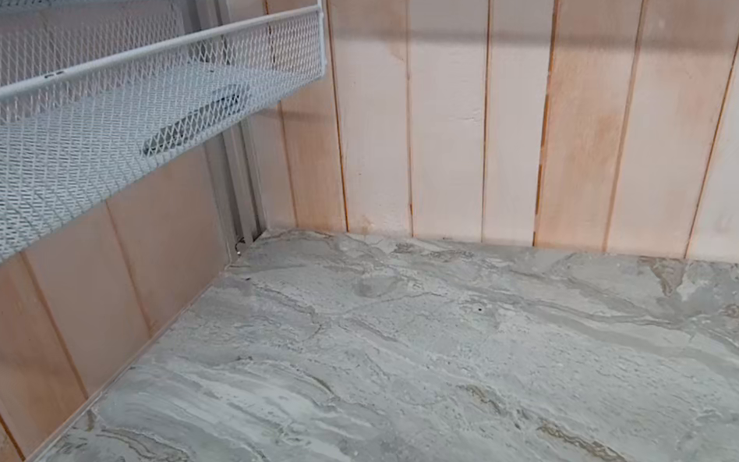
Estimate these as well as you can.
What's the z-distance of the spot at x=514, y=199 from the camera?
=> around 18.2 inches
The spot at x=712, y=364 — depth?
=> around 11.6 inches
Distance of the spot at x=617, y=226 from camera < 36 inches?
=> yep
I'd like the distance from the camera to the spot at x=644, y=77.
=> around 15.7 inches
Report the depth value at the spot at x=457, y=275.
=> around 16.2 inches
The spot at x=130, y=246 vs the spot at x=295, y=433, which is nearer the lens?
=> the spot at x=295, y=433
In three-dimensional space, how far apart are the spot at x=644, y=77 and the spot at x=712, y=364?
=> around 8.4 inches
